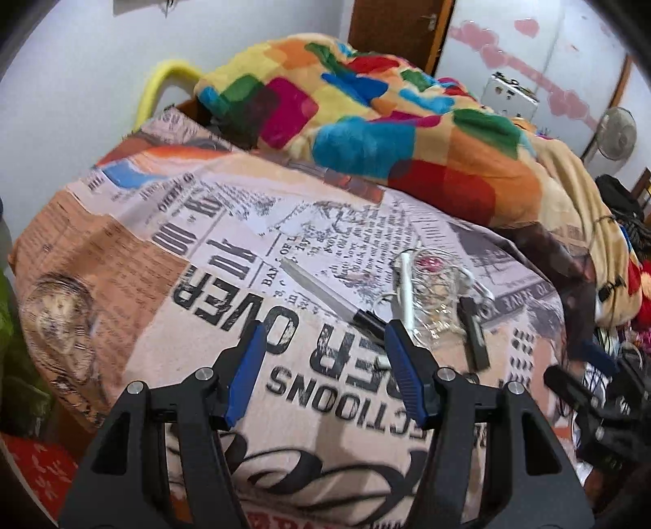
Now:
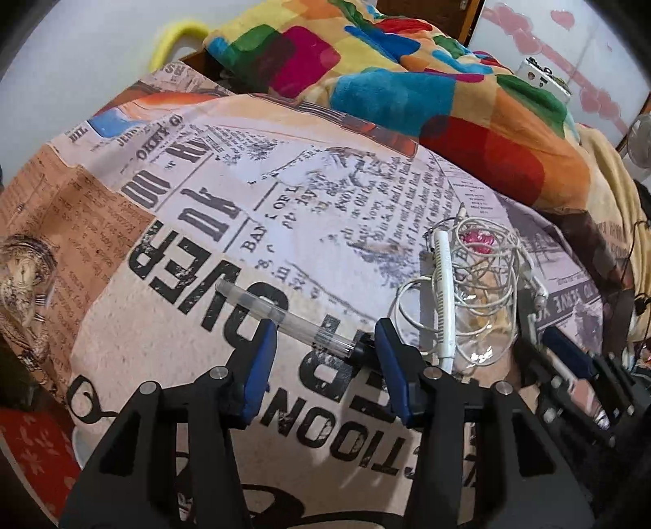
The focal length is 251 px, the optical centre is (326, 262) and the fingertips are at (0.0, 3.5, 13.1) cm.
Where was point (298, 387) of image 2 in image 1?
[310, 372]
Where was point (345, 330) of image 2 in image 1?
[337, 333]
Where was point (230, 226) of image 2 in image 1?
[251, 268]
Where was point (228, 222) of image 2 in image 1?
[248, 265]
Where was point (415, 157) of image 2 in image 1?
[381, 203]
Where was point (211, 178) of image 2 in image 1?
[229, 231]
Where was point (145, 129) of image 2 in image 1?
[163, 185]
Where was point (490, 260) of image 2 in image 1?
[441, 276]
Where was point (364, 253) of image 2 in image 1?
[346, 281]
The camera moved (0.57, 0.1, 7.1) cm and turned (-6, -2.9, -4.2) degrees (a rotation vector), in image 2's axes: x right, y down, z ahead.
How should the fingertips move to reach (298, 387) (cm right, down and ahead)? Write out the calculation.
Match in image 1: (310, 372)
Lens distortion: small
Without the rotation = (310, 372) rotated by (6, 2.9, 4.2) degrees = (316, 341)
Shift in y = 341 - 387 = -46 px
Pixels from centre = 341 - 262 = 79 px
Depth = (focal length * move down - pixels from centre * move ahead) / shift = (251 * 0.1 - 79 * 7.1) / (-46) = (25.1 - 560.9) / (-46) = -535.8 / (-46) = 11.6 cm
Right of the camera ≈ -1.4 cm
Down from the camera ≈ 6.3 cm
From the fingertips = (right, down, depth) - fingertips = (-1.4, 6.3, 11.6) - (0.0, 3.5, 13.1) = (-1.4, 2.8, -1.5) cm
Between the fingers? no
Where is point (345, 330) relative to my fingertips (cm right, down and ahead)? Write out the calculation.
Match in image 1: (337, 333)
Lens distortion: small
Without the rotation = (337, 333) rotated by (6, 2.9, 4.2) degrees = (345, 307)
Shift in y = 307 - 330 = -23 px
Pixels from centre = 307 - 262 = 45 px
Depth = (focal length * move down - pixels from centre * move ahead) / shift = (251 * 0.1 - 45 * 7.1) / (-23) = (25.1 - 319.5) / (-23) = -294.4 / (-23) = 12.8 cm
Right of the camera = (x - centre x) * depth / focal length = (345 - 326) * 12.8 / 251 = 1.0 cm
Down from the camera = (y - centre y) * depth / focal length = (330 - 262) * 12.8 / 251 = 3.5 cm
From the fingertips = (right, down, depth) - fingertips = (1.0, 3.5, 12.8) - (0.0, 3.5, 13.1) = (1.0, 0.0, -0.3) cm
Between the fingers? yes
